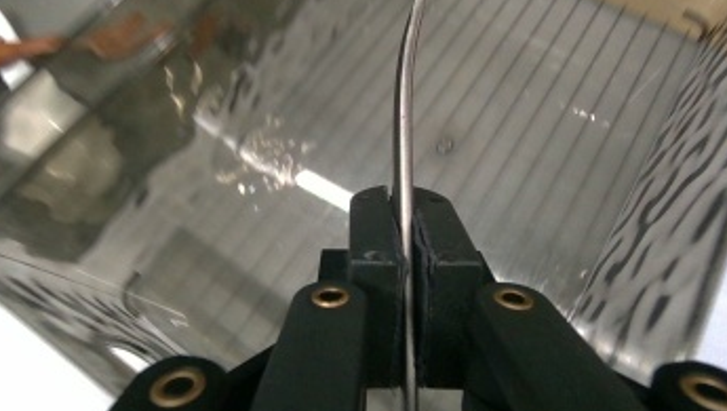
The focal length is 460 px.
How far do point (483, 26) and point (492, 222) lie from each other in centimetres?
10.1

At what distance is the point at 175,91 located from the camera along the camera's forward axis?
0.15 metres

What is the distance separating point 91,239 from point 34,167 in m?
0.05

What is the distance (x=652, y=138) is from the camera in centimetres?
20.0

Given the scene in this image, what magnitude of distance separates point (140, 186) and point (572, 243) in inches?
7.01

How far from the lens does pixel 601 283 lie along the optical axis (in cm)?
16.6

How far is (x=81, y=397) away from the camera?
164 millimetres

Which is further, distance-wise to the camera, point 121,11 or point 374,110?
point 374,110

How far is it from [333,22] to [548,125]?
10.8cm

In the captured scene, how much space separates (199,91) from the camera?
0.15 metres

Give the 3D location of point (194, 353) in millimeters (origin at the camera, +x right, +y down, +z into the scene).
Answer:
(-63, 55, 169)

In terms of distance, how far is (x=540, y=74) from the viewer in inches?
8.36

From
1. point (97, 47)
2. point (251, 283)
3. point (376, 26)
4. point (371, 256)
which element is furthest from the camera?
point (376, 26)

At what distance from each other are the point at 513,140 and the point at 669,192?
64 mm

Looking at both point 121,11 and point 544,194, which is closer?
point 121,11

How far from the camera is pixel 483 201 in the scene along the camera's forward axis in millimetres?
191

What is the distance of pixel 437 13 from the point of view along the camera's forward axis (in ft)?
0.74

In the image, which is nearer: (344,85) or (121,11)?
(121,11)

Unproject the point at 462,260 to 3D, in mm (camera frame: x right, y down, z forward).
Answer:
(16, 9, 75)

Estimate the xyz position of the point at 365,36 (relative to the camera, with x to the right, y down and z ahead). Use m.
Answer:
(0.001, -0.082, 0.220)

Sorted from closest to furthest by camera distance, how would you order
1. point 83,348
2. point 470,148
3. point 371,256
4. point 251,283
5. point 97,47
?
1. point 371,256
2. point 83,348
3. point 97,47
4. point 251,283
5. point 470,148

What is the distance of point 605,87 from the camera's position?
209mm

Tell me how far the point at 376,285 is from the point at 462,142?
0.450 ft
